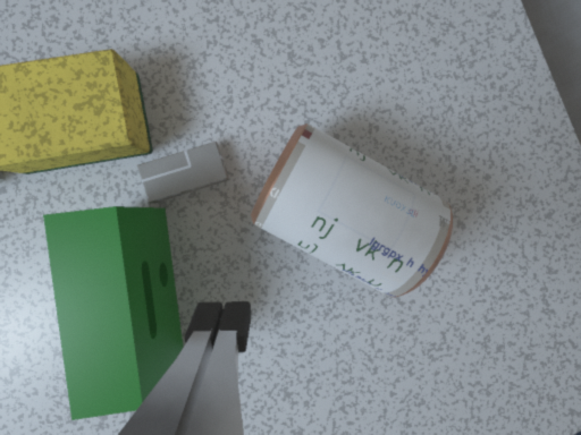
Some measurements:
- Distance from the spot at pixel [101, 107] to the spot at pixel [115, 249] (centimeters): 9.9
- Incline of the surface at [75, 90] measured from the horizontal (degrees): 0
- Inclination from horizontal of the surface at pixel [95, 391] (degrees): 0
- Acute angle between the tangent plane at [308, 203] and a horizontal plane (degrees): 17
